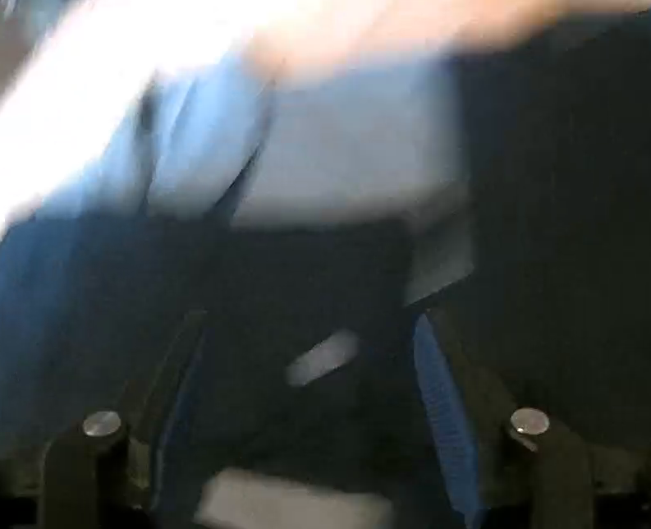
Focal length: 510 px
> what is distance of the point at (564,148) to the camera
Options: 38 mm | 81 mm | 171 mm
171 mm
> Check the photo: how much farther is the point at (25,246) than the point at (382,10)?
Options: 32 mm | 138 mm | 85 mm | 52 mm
138 mm
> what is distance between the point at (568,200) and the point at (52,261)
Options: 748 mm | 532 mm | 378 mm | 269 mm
378 mm
